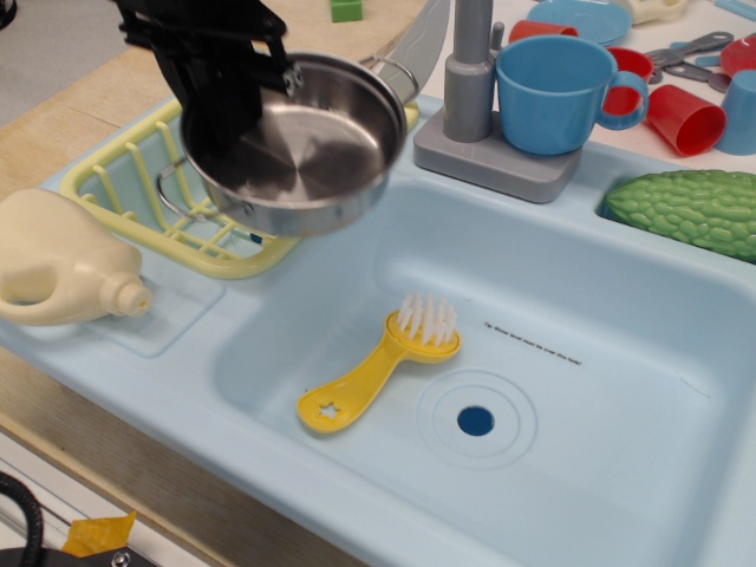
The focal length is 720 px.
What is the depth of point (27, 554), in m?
0.265
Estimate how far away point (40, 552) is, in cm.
26.5
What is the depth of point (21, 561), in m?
0.263
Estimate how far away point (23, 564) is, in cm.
26.3
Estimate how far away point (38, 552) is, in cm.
26.5
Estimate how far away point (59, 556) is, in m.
0.264
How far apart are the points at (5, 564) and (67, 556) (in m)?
0.023
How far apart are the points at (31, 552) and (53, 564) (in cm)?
1.1
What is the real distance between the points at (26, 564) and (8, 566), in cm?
0.6
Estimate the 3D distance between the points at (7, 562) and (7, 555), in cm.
0.3
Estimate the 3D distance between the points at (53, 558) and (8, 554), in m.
0.017
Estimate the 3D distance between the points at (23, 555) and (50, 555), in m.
0.010
